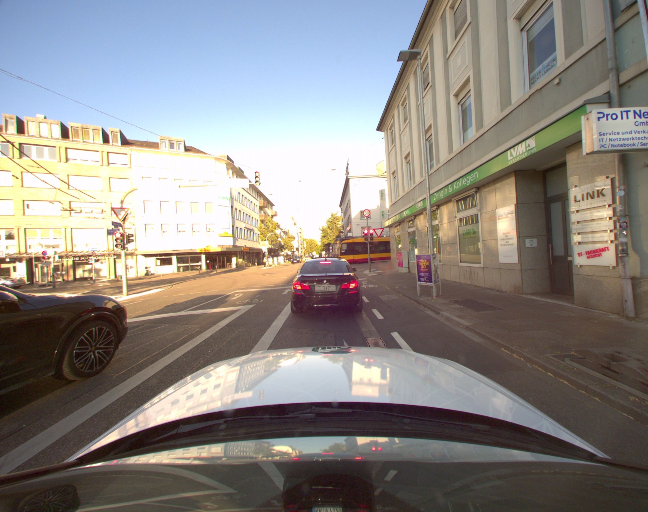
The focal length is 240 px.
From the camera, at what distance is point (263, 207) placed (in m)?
56.3

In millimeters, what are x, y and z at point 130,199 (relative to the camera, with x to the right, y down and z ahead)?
(-25365, -6898, 31037)

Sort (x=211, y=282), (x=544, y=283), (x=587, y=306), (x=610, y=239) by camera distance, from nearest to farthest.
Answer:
(x=610, y=239) < (x=587, y=306) < (x=544, y=283) < (x=211, y=282)

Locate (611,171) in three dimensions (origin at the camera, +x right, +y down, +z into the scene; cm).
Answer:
(486, -142, 417)

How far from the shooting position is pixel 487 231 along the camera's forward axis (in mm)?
7596

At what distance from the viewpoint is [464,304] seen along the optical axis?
5.83 meters

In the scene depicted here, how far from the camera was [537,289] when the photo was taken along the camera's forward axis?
6.39 m

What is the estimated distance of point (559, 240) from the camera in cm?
610

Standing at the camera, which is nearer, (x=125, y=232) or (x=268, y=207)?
(x=125, y=232)

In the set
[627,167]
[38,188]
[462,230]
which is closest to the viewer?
[627,167]

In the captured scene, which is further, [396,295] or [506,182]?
[396,295]

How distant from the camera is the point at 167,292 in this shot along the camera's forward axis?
13070 millimetres

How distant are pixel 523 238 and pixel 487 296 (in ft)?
5.72

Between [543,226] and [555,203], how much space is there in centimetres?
62

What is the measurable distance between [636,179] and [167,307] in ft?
37.9

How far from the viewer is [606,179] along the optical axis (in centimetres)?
432

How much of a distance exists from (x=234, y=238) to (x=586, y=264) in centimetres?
3914

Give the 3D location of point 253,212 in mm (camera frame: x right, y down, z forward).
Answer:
(-15349, -8380, 49269)

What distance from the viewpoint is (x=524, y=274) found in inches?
253

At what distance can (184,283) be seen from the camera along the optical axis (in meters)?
17.0

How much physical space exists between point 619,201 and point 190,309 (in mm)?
10078

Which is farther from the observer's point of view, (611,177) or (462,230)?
(462,230)

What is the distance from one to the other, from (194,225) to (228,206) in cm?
551
